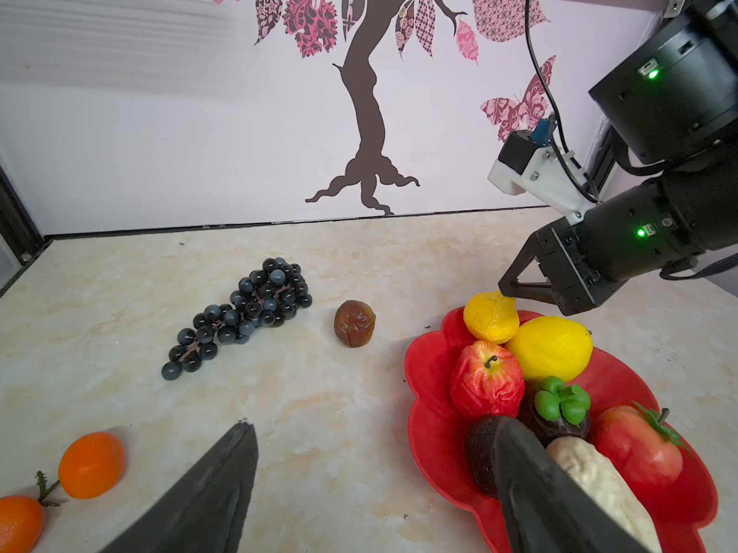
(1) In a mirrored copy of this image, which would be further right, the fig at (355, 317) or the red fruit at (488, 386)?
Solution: The fig.
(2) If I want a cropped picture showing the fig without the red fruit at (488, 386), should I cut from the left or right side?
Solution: Right.
